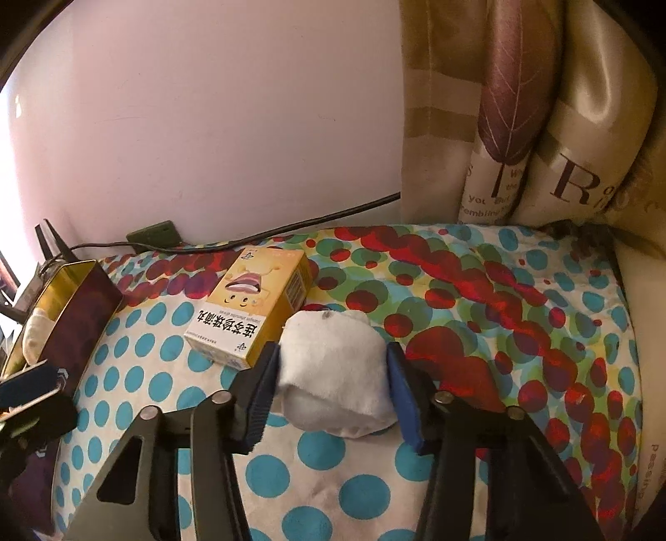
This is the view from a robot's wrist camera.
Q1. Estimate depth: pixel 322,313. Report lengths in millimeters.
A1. 118

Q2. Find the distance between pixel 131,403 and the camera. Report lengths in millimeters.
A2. 130

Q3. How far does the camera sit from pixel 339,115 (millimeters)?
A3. 172

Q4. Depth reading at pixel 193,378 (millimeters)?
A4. 143

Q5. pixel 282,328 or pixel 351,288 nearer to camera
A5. pixel 282,328

